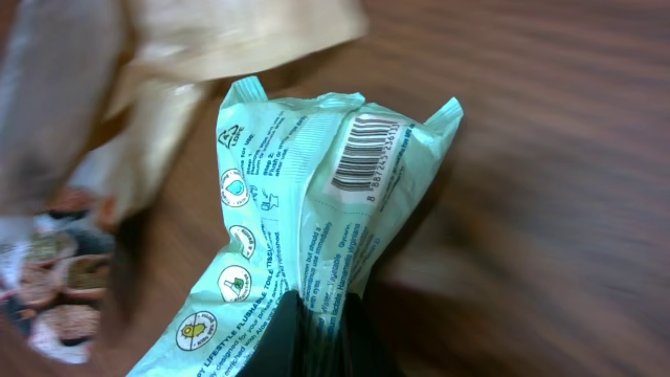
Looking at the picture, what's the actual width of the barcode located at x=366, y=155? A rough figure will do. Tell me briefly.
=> The barcode located at x=366, y=155 measures 13 mm across.
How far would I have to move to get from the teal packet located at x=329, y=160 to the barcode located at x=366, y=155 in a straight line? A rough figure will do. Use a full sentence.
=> A straight line from the teal packet located at x=329, y=160 to the barcode located at x=366, y=155 would be 10 mm long.
